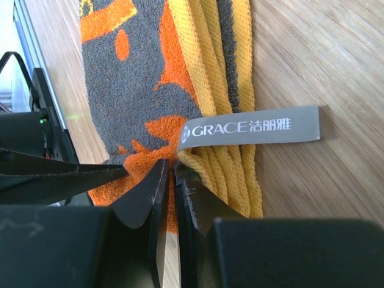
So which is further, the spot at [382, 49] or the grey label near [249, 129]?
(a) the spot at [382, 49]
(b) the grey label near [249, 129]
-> (b)
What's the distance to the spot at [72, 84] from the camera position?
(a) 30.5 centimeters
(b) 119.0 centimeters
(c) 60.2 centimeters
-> (a)
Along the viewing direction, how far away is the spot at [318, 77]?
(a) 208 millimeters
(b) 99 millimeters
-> (b)
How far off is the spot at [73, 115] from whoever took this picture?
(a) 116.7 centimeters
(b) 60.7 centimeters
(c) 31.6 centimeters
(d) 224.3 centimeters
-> (c)
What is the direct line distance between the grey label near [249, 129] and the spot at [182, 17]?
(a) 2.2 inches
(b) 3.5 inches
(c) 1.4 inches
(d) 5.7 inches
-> (a)
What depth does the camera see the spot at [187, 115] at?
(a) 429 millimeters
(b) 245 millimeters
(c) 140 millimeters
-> (c)
